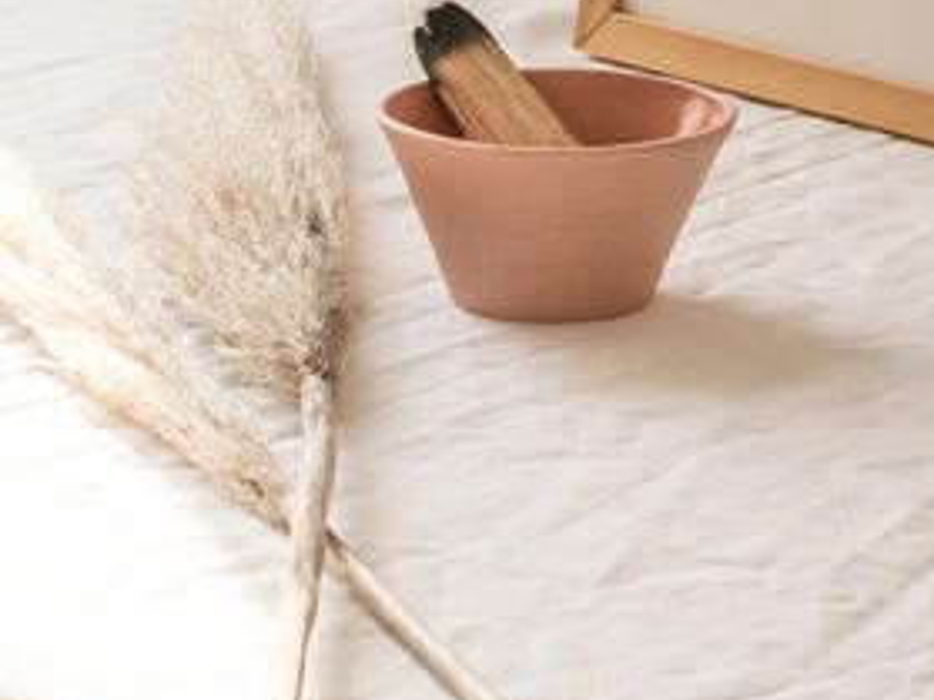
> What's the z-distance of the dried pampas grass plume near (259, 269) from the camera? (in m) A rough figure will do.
Approx. 1.52 m.
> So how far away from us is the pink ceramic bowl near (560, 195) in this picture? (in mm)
Approx. 1551 mm.
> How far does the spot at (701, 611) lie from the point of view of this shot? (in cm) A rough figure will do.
Approx. 137 cm.
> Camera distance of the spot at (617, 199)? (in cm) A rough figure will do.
Approx. 156 cm.
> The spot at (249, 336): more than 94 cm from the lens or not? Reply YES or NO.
YES.
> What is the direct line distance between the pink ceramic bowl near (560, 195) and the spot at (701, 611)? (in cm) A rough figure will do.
Approx. 21 cm.
